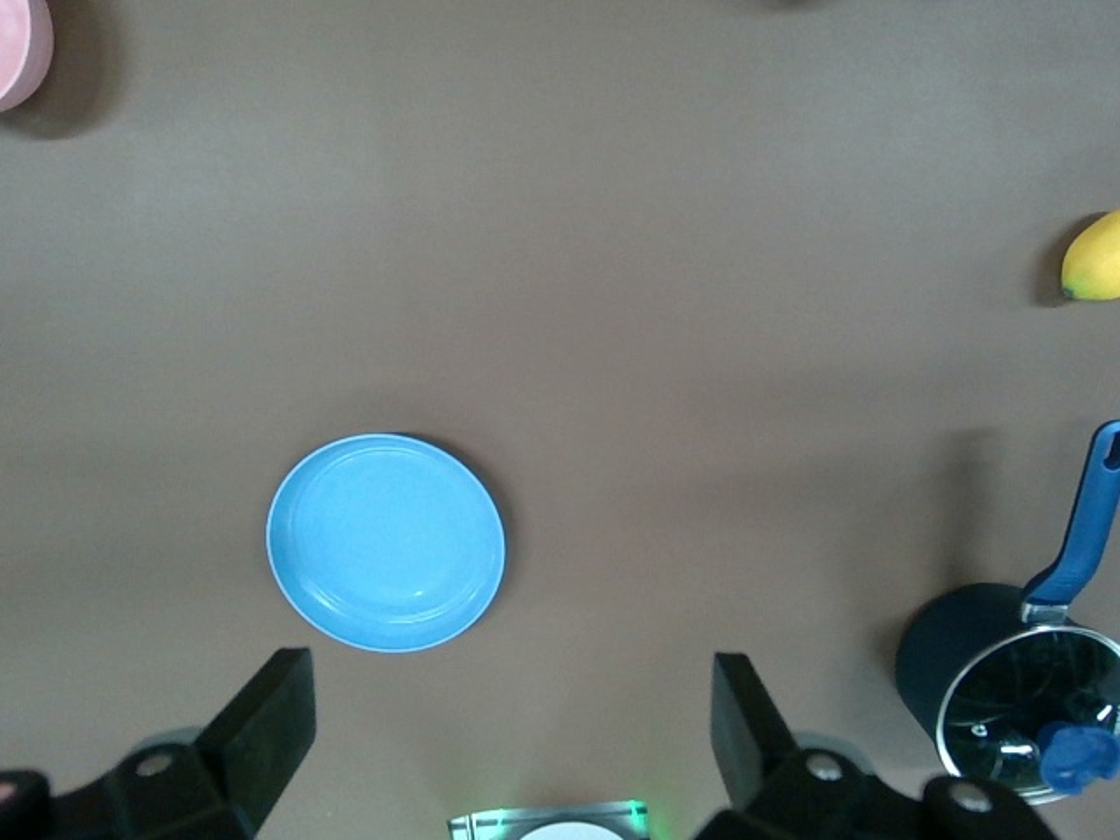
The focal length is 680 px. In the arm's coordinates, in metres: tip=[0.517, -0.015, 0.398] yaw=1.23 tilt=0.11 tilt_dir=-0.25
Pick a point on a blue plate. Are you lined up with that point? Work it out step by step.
Blue plate: pixel (387, 541)
Spot straight below the gripper: (540, 384)
Error right in the image ≈ -0.133 m
Error up in the image ≈ -0.135 m
Image right, in the arm's axes = (cos(yaw), sin(yaw)) = (cos(1.23), sin(1.23)) = (0.334, 0.942)
Image up, in the arm's axes = (-sin(yaw), cos(yaw)) = (-0.942, 0.334)
Move = error right × image right + error up × image up = -0.133 × (0.334, 0.942) + (-0.135) × (-0.942, 0.334) = (0.083, -0.170) m
New position = tip + move = (0.517, -0.015) + (0.083, -0.170) = (0.600, -0.185) m
Distance to move = √(0.083² + (-0.170)²) = 0.189 m
Lined up (within 0.02 m)? 0.189 ≥ 0.02, so no
